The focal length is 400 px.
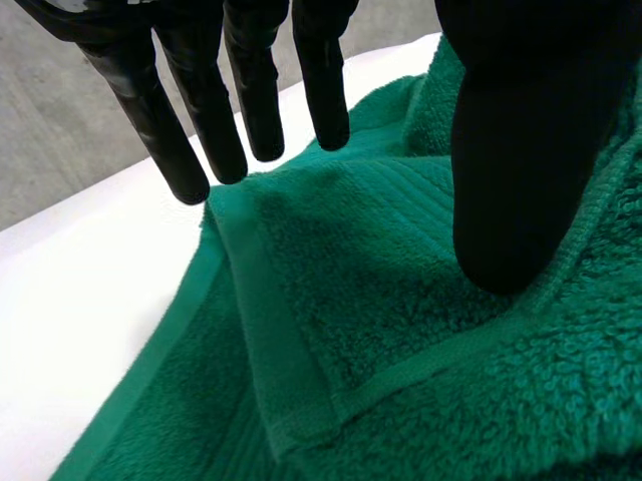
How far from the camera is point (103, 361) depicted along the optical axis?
7.69 inches

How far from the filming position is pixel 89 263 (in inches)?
12.15

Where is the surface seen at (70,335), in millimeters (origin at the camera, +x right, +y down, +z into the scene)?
(-145, 53, 225)

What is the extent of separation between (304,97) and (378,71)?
0.404 feet

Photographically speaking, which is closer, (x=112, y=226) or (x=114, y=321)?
(x=114, y=321)

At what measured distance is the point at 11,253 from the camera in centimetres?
40.8

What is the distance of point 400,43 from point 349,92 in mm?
567

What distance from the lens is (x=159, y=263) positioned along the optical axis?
0.269 metres

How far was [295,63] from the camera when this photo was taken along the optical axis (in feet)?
2.599

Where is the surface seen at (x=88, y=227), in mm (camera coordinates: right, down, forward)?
(-232, -16, 389)

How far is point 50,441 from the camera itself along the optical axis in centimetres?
16.1

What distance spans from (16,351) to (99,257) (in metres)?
0.098

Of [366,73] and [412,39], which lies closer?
[366,73]

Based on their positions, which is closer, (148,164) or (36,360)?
(36,360)

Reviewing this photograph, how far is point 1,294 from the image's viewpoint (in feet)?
1.026

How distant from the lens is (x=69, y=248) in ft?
1.167

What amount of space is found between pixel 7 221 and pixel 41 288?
313 millimetres

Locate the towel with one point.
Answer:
(401, 331)
